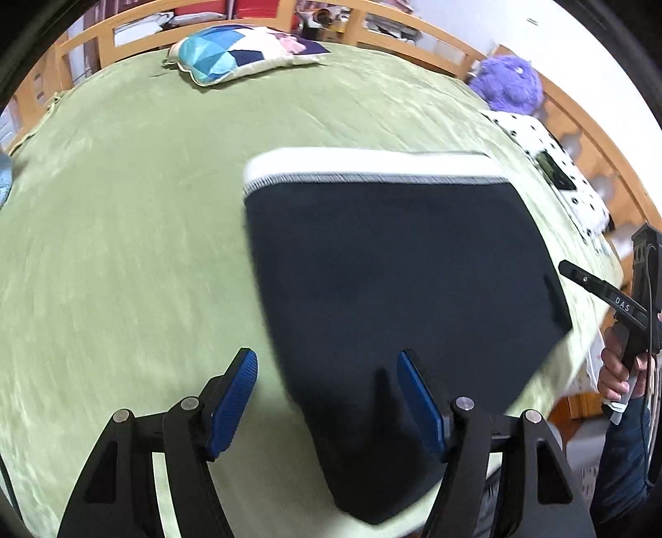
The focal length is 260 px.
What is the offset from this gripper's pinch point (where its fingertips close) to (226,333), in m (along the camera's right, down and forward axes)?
(-0.076, -0.001, 0.050)

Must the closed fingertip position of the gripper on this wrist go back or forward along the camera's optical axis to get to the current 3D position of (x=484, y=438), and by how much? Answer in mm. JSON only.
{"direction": "back", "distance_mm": 75}

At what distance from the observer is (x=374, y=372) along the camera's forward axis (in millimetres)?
151

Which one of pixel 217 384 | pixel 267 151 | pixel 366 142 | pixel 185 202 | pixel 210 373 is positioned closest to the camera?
pixel 217 384

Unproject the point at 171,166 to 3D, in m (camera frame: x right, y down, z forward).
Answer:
(-0.189, -0.148, 0.242)

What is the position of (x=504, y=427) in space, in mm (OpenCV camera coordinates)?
(62, 49, 63)

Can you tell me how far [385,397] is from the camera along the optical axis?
0.144m

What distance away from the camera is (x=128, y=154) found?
239 millimetres

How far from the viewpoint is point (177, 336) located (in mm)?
170

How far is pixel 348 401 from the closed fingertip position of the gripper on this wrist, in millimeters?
38

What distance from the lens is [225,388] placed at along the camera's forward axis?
0.275 ft

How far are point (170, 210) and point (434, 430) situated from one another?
274 millimetres

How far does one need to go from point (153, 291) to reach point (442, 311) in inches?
9.13

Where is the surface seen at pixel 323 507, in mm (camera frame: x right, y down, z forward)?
(-3, 163, 137)

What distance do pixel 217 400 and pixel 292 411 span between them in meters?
0.105

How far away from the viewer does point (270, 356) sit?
0.596 feet

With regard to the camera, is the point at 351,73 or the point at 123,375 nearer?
the point at 123,375

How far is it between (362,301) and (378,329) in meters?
0.022

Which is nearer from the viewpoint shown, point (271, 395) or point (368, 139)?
point (271, 395)

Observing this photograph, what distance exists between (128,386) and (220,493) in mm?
106

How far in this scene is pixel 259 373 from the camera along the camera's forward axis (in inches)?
6.85

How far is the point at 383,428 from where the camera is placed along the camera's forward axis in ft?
0.445

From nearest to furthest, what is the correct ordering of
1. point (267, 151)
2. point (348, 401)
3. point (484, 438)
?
point (484, 438) → point (348, 401) → point (267, 151)

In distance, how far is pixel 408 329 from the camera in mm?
166

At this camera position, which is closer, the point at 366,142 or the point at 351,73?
the point at 366,142

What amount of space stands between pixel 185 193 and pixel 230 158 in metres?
0.074

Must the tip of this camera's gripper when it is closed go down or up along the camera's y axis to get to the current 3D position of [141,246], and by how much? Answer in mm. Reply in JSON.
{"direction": "up", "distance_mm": 75}
